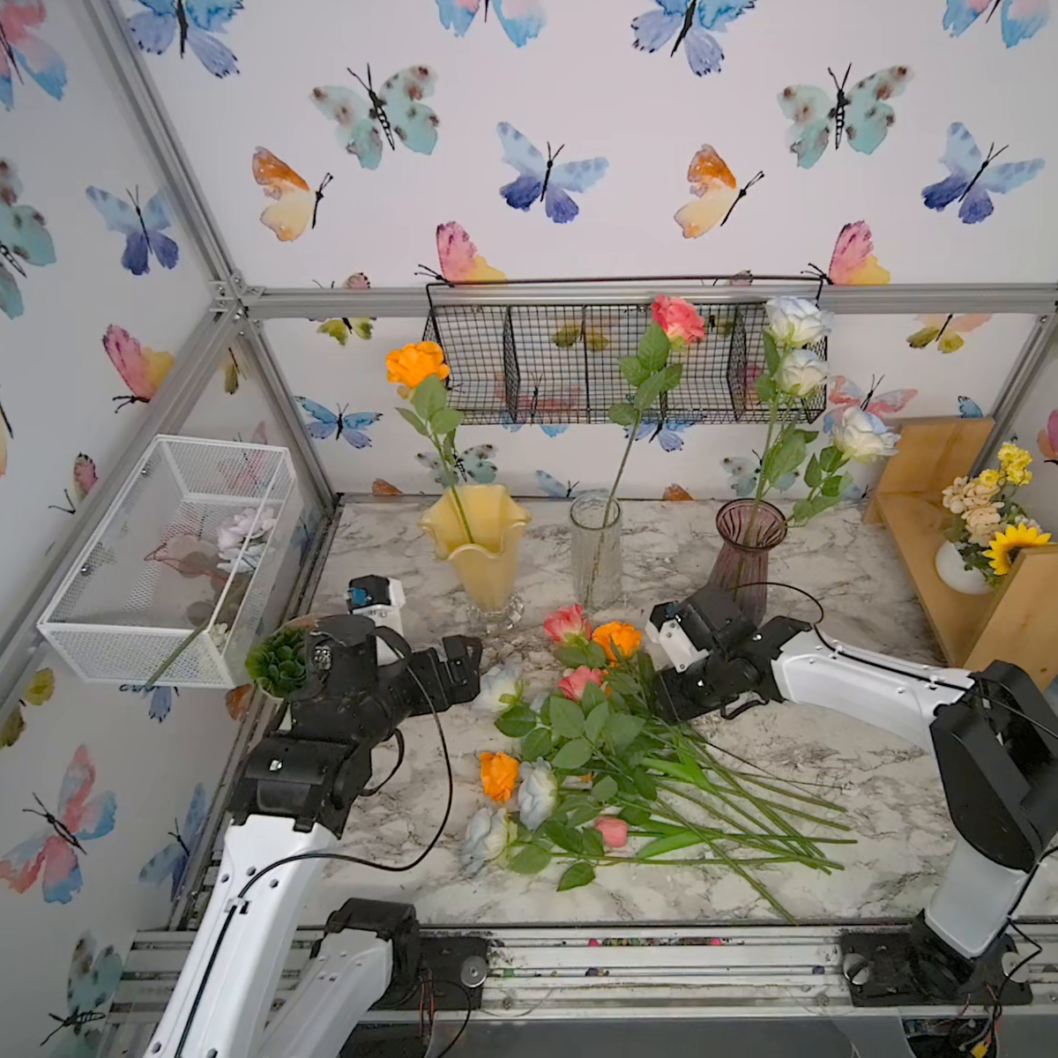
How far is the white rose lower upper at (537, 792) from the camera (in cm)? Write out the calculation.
Edges: (537, 756), (537, 829)
Actual size ≈ 8.8 cm
Size in the image = 829 - 756 = 73 px
Focal length ≈ 660 px
Distance from the camera = focal length * actual size / size in the image = 660 * 8.8 / 73 = 79.6 cm
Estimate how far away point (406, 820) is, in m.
0.87
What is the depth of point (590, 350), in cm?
99.6
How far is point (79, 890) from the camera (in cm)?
70.4
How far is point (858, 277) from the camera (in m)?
0.96
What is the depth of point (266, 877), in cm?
44.9
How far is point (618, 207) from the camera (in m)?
0.89
